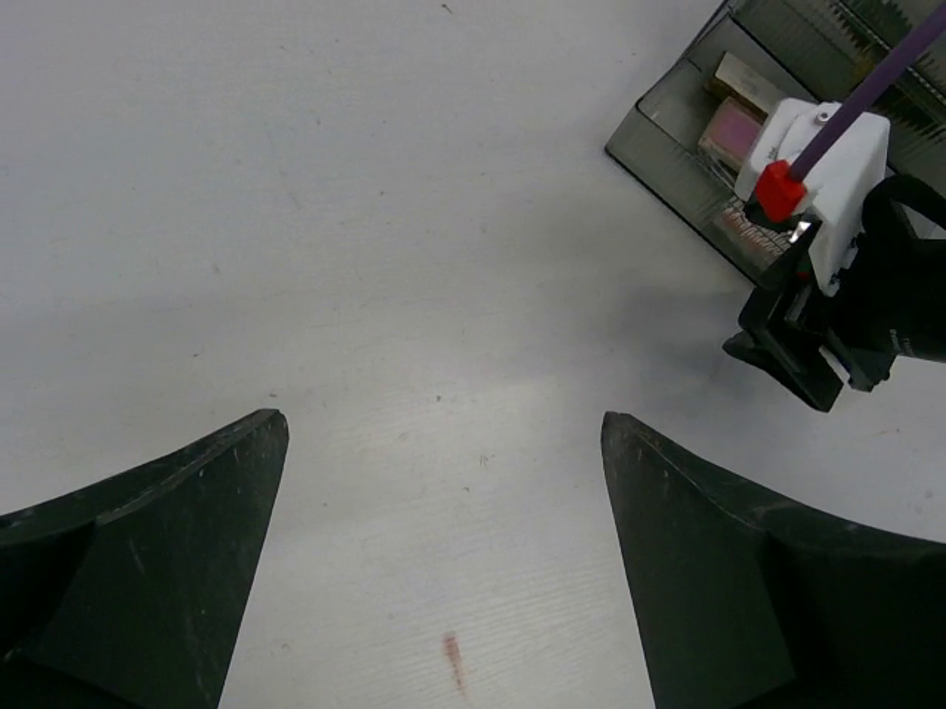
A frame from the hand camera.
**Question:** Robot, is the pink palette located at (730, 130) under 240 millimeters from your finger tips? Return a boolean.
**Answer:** false

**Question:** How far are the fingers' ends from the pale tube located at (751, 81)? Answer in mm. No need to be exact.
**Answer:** 413 millimeters

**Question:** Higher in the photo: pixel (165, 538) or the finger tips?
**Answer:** the finger tips

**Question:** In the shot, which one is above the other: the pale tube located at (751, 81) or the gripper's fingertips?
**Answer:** the pale tube located at (751, 81)

